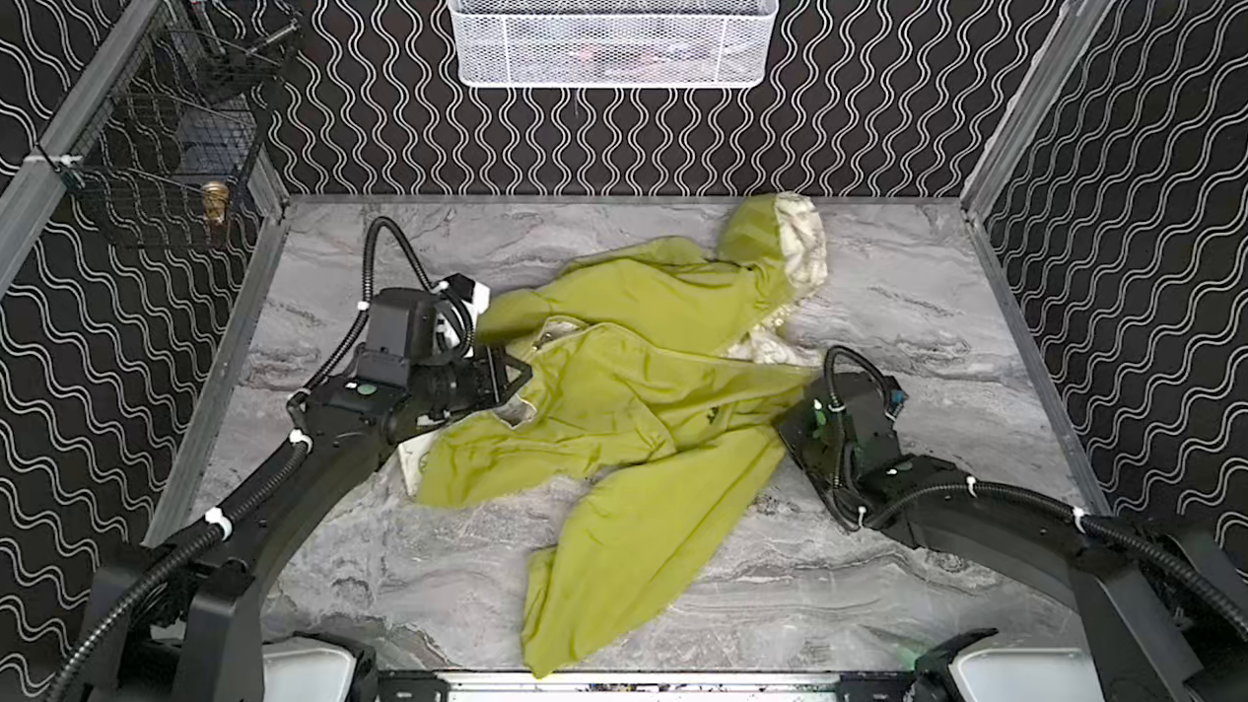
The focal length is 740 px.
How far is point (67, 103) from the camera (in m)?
0.762
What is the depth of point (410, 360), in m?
0.667
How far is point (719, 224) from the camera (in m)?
1.184
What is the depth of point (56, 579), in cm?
76.1
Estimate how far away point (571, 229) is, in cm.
117.3
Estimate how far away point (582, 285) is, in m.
1.018
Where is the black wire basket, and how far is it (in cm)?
(166, 135), 95.5 cm
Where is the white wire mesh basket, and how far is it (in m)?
(701, 32), 0.959 m
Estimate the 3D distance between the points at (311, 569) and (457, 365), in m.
0.331
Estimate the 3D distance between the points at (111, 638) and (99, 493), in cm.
51.0
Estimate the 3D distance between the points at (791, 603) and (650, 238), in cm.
55.3
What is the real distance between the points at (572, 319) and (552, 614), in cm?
36.0
